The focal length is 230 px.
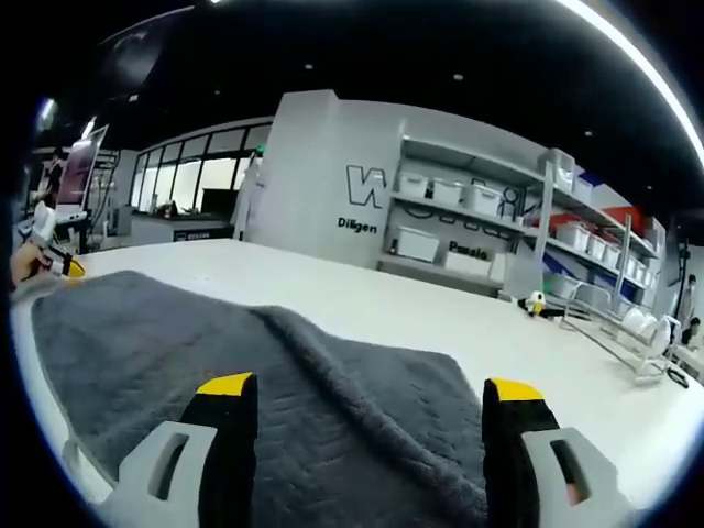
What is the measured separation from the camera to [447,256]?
83.19 inches

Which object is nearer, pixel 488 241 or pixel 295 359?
pixel 295 359

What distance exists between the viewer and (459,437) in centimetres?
16.4

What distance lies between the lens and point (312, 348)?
0.249m

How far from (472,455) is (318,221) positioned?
2.721 meters

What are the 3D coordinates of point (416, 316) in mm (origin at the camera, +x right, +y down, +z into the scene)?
(110, 92, 500)

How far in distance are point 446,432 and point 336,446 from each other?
0.103 metres

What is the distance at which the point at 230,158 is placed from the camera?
320.9cm

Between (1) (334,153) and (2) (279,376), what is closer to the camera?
(2) (279,376)

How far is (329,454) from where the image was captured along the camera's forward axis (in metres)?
0.135

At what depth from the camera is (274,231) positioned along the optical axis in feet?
8.693

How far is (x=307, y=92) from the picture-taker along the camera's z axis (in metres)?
2.262

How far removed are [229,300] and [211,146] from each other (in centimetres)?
467.7

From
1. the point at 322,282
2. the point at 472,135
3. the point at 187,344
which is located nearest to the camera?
the point at 187,344

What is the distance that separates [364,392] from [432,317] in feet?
1.143

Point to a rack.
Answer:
(616,319)

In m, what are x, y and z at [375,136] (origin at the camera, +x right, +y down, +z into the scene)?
(0.109, -1.642, 2.411)

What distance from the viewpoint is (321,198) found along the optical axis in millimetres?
2603
